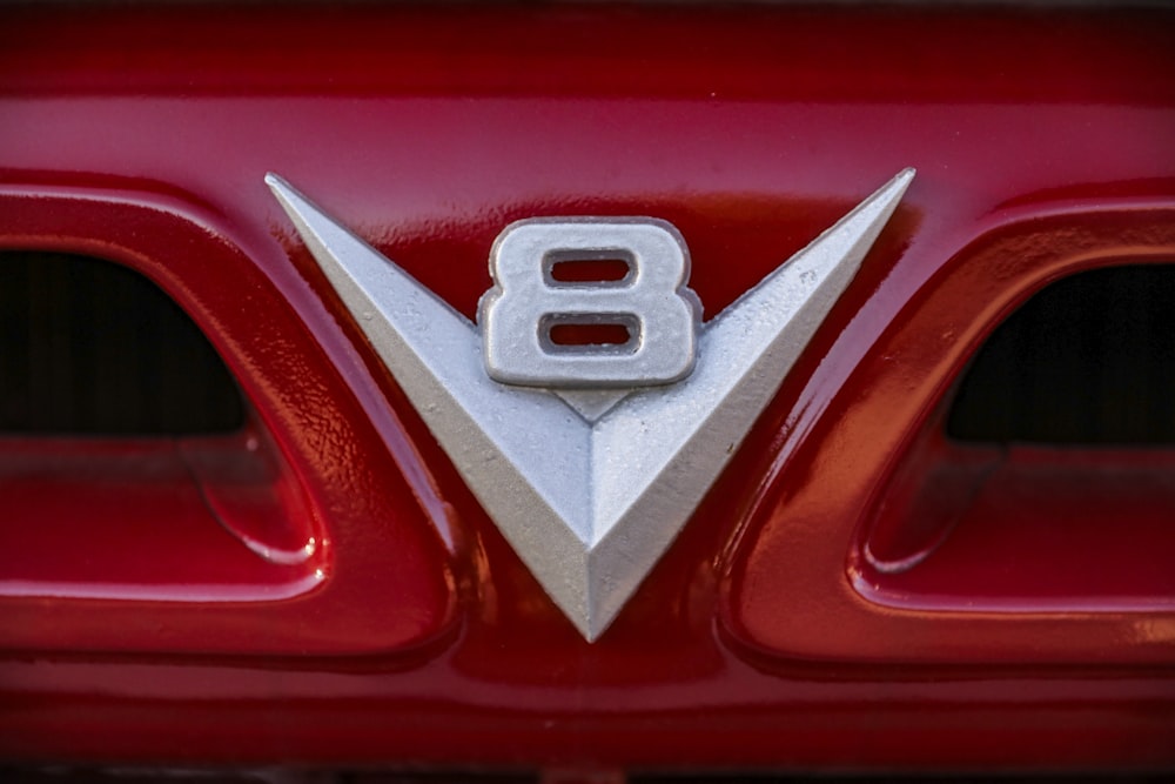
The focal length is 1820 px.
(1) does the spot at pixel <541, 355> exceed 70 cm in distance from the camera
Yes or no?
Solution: no
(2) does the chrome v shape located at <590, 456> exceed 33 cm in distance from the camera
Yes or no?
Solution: yes
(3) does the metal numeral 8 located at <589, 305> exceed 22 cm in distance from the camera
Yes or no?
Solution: yes
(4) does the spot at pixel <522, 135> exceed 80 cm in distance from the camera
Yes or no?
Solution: no
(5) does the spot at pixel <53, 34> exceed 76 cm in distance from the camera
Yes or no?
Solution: no
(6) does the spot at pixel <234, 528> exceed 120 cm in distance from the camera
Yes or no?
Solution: no
